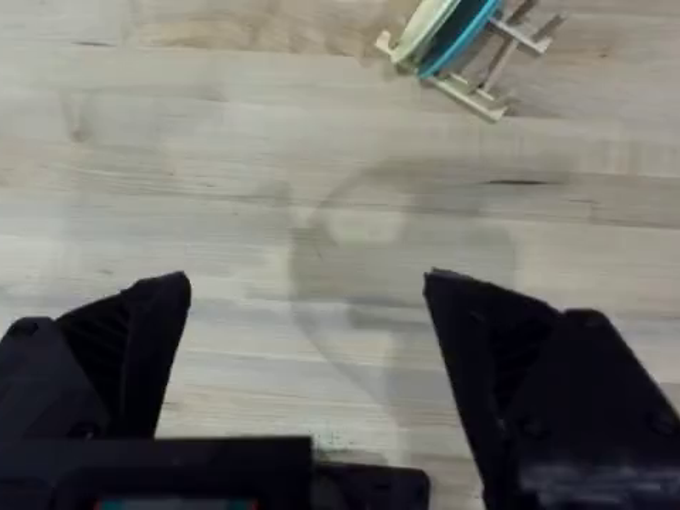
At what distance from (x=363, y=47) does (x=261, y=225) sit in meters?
0.185

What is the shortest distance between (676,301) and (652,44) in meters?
0.229

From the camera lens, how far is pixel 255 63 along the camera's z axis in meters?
0.463

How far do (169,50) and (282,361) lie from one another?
0.307 metres

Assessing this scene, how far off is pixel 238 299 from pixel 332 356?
103 millimetres

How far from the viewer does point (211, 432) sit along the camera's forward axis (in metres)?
0.498

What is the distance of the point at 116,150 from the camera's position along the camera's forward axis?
1.535 feet

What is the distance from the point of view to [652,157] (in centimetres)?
47.8

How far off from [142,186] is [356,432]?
1.012 ft

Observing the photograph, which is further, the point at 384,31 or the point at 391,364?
the point at 391,364

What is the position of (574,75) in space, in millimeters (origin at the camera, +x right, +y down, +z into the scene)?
(205, -158, 469)

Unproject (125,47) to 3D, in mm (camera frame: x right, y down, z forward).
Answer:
(-196, -190, 459)

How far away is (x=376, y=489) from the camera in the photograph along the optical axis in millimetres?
488

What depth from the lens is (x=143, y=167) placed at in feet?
1.542

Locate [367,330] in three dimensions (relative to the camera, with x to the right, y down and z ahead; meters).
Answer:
(0.025, 0.071, 0.489)

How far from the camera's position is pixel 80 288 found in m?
0.480

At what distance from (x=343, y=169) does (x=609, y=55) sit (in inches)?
9.90

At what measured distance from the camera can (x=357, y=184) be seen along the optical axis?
475 mm

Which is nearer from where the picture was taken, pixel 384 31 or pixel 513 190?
pixel 384 31

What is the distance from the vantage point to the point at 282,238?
47.9 centimetres
